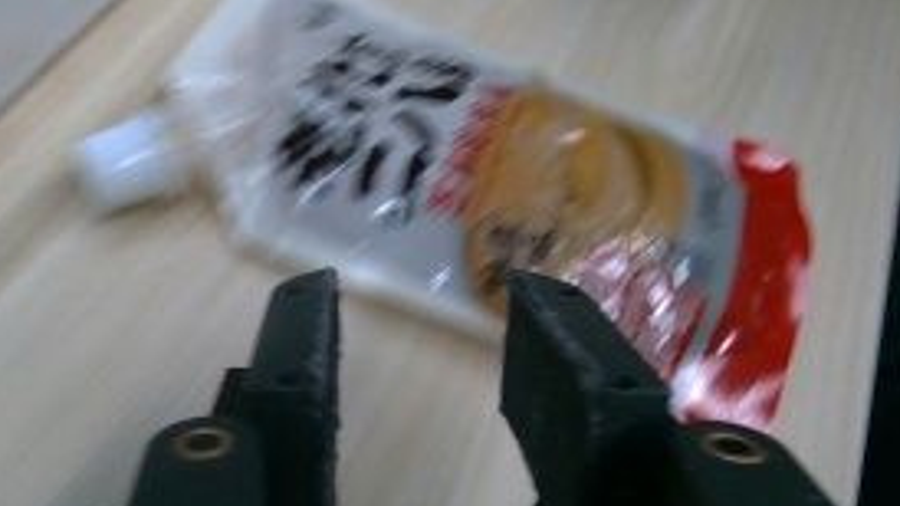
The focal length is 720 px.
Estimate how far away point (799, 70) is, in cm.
23.0
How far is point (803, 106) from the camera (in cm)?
22.2
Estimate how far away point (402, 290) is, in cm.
16.4
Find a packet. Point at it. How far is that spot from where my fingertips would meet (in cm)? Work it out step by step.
Where the fingertips would meet: pixel (422, 333), depth ~ 11.4 cm
Packet: pixel (422, 169), depth ~ 16.3 cm
Ahead = object depth - fingertip depth = 16.3 - 11.4 = 4.9 cm
Right of the fingertips ~ 0.4 cm
Down from the fingertips ~ -3.4 cm
Straight-line distance = sqrt(ahead**2 + right**2 + down**2) = sqrt(4.9**2 + 0.4**2 + (-3.4)**2) = 6.0 cm
